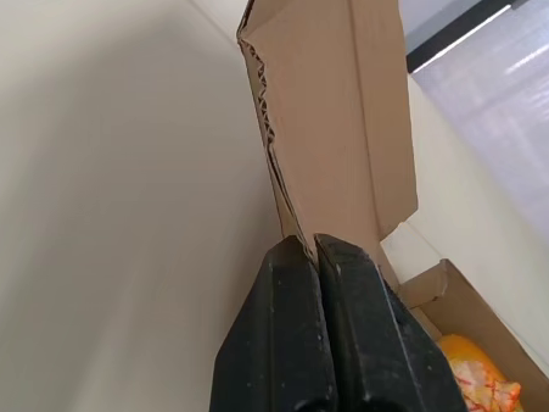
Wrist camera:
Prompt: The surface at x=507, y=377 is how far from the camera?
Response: 35.0 centimeters

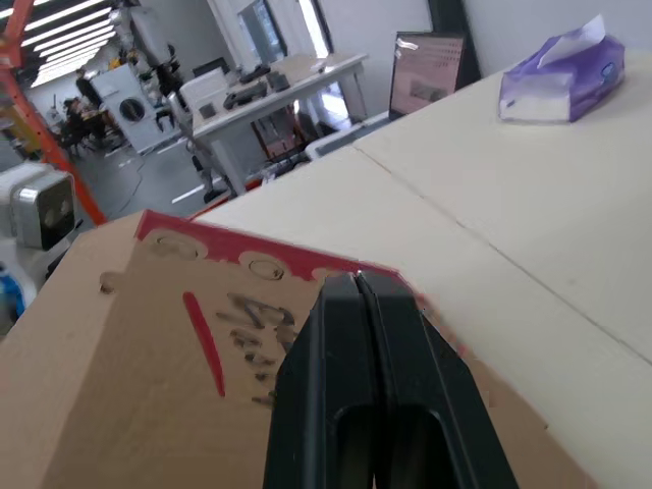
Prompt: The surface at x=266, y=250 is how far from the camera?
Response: 20.4 centimeters

